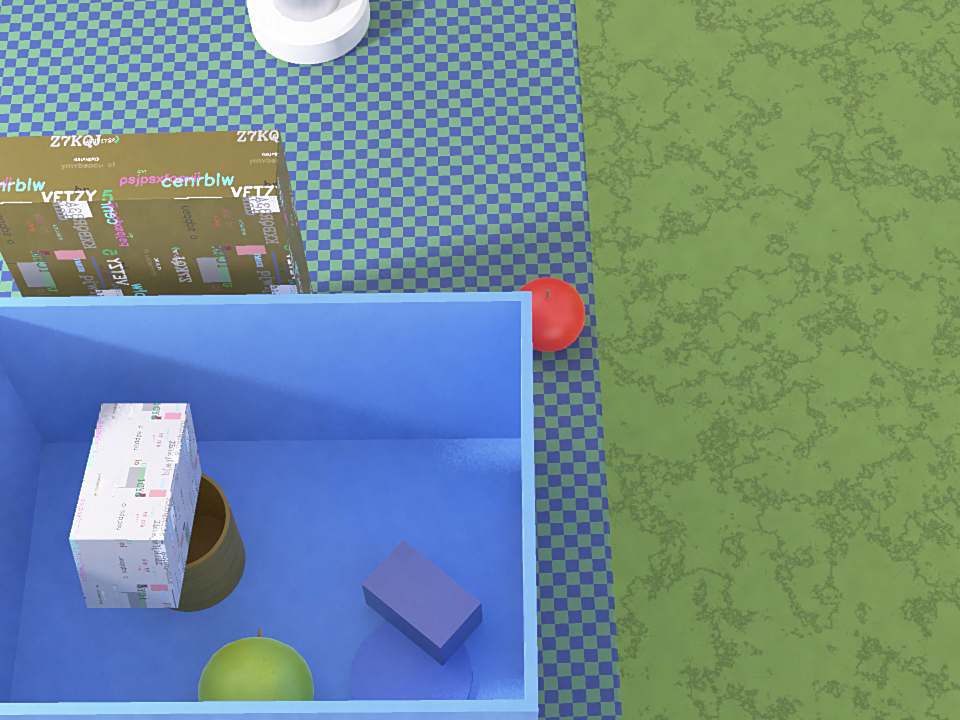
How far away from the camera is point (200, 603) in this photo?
1.337 metres

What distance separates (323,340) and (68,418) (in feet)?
0.802

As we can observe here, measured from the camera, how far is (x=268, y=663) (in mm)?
1244

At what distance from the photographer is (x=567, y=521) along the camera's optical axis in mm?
1381

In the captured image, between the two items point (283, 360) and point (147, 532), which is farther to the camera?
point (283, 360)

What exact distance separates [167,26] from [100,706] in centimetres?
75.0

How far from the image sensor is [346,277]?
4.895 ft

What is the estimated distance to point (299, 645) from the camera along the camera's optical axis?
4.375ft

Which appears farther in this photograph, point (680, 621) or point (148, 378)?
point (680, 621)

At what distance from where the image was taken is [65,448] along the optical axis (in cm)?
141.7

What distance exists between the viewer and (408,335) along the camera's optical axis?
1.265m

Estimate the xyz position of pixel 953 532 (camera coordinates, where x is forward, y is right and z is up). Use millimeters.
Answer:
(2085, 560, -204)

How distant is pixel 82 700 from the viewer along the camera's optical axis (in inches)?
51.83

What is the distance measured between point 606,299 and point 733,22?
486 mm

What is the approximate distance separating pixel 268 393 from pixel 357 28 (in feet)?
1.348

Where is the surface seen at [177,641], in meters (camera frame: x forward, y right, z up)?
(1.337, -0.230, -0.214)

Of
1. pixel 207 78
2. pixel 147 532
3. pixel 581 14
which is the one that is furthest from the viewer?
pixel 581 14

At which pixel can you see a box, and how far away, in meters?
(137, 506), 1.190 meters
